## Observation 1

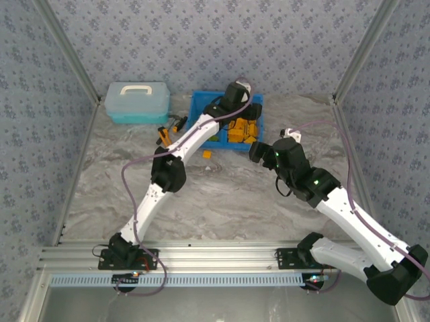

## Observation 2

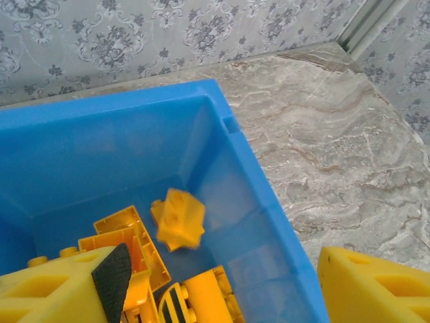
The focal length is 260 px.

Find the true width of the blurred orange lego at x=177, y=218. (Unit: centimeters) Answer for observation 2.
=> 4.2
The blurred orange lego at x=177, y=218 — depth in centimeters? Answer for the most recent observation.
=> 20.5
